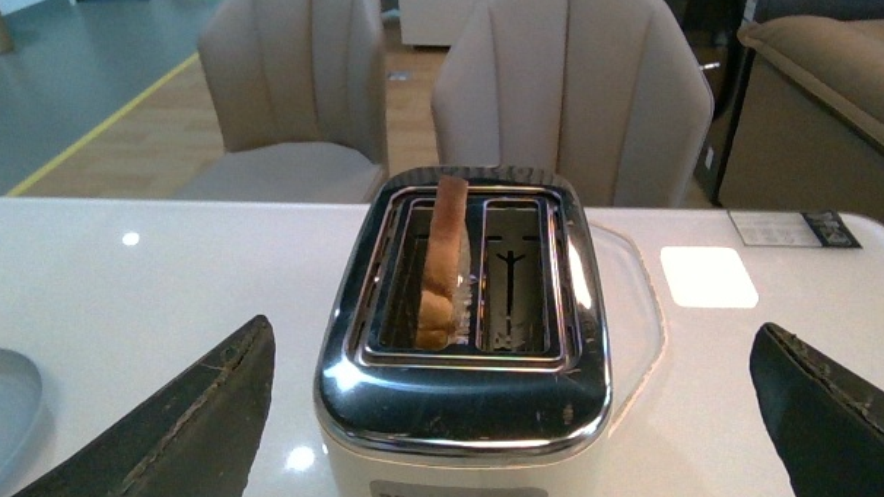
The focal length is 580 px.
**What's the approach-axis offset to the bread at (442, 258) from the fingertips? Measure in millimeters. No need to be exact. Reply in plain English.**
193 mm.

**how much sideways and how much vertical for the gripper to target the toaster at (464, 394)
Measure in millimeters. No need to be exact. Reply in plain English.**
8 mm to the left and 147 mm down, roughly.

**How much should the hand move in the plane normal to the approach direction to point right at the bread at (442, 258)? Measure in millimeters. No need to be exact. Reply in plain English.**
The in-plane displacement from the gripper axis to the bread at (442, 258) amounts to 21 mm to the left and 117 mm down.

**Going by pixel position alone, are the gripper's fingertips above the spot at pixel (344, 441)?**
Yes.

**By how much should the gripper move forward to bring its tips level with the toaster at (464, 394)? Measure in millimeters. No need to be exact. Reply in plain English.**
Roughly 122 mm ahead of the tips.

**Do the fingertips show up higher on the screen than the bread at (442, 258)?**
No.

